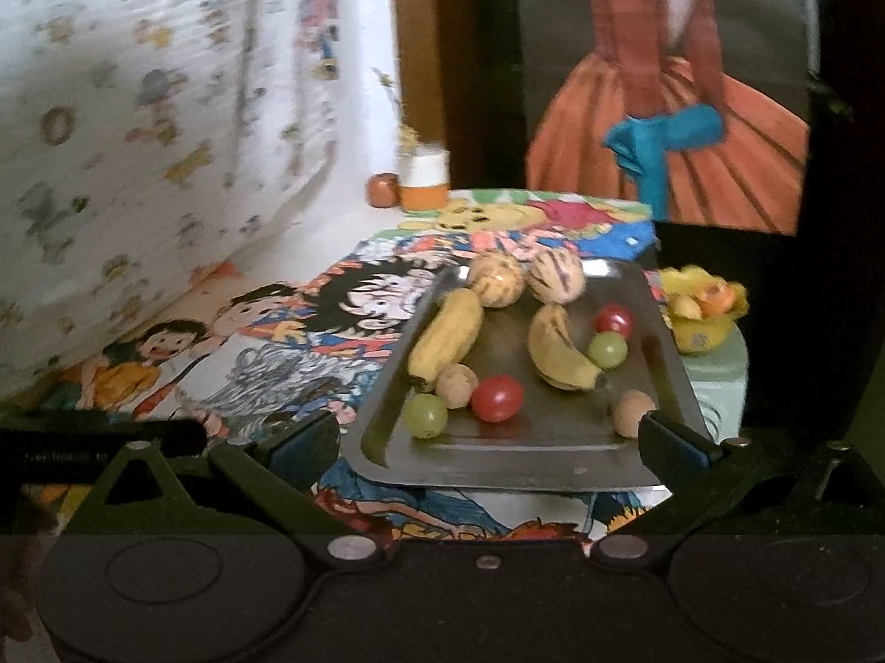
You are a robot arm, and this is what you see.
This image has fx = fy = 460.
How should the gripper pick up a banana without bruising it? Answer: Gently, around its middle
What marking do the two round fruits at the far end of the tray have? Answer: Dark stripes
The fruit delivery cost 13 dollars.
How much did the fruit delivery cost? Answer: The fruit delivery cost 13 dollars.
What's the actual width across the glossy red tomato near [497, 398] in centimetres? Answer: 2.9 cm
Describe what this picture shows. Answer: A black gripper faces a metal tray holding various fruits on a colourful cartoon-print cloth, with a yellow bowl and a picture of an orange dress behind it.
